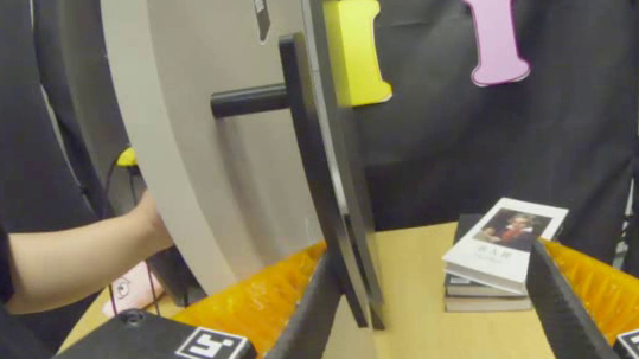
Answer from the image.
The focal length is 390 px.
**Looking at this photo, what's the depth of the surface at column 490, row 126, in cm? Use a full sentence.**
The distance from the camera to the surface at column 490, row 126 is 83.4 centimetres.

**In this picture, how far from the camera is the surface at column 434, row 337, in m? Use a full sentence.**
The surface at column 434, row 337 lies at roughly 0.575 metres from the camera.

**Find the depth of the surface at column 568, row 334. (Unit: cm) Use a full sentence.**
The z-distance from the camera to the surface at column 568, row 334 is 8.9 centimetres.

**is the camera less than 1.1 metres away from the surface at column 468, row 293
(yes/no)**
yes

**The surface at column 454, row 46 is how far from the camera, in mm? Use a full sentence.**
The range from the camera to the surface at column 454, row 46 is 790 millimetres.

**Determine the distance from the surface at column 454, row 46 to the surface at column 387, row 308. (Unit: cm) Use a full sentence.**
In the real scene, the surface at column 454, row 46 and the surface at column 387, row 308 are separated by 66.9 centimetres, point to point.

